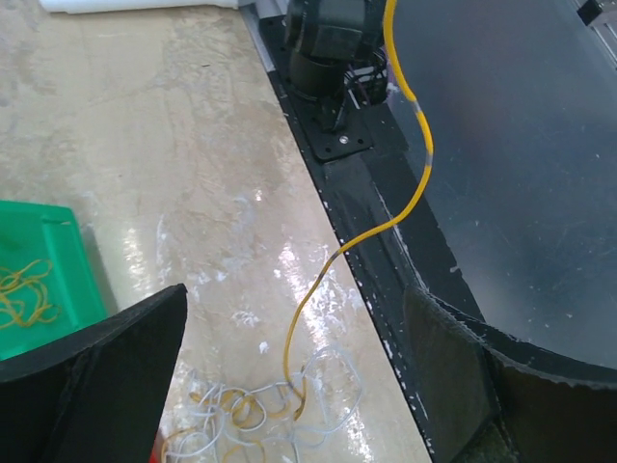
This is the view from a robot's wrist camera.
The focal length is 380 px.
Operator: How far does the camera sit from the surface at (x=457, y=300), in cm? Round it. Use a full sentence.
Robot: The distance between the lens and the surface at (x=457, y=300) is 39 cm.
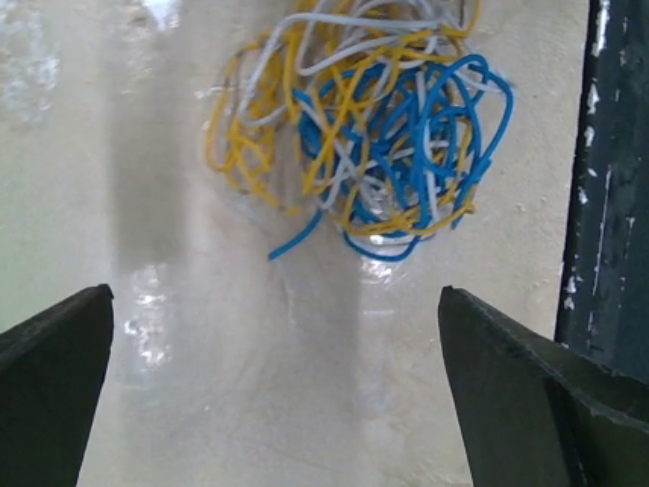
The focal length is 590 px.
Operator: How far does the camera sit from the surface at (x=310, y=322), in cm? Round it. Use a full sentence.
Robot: The distance between the lens and the surface at (x=310, y=322) is 21 cm.
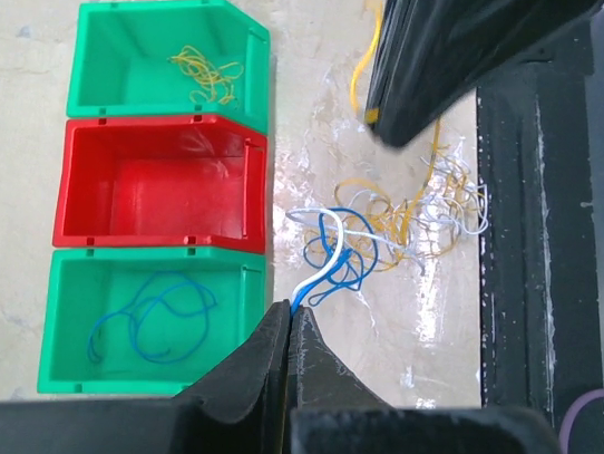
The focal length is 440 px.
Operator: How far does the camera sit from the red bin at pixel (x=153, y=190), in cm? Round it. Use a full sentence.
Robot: The distance between the lens and the red bin at pixel (x=153, y=190) is 47 cm.
